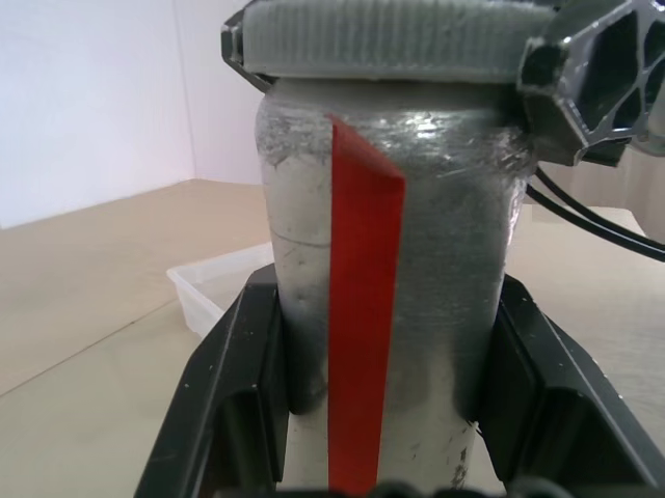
1. Estimate how far from the lens the spot at 399,85 is. (Unit: inches) Just the number.
2.2
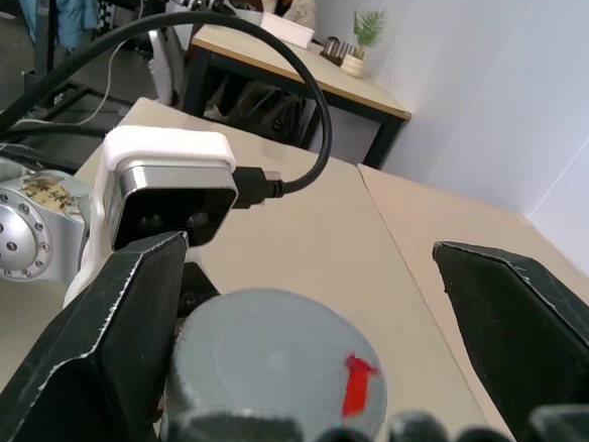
2. Estimate how far from the lens the spot at 144,221 is. (Unit: inches) Just the number.
5.4
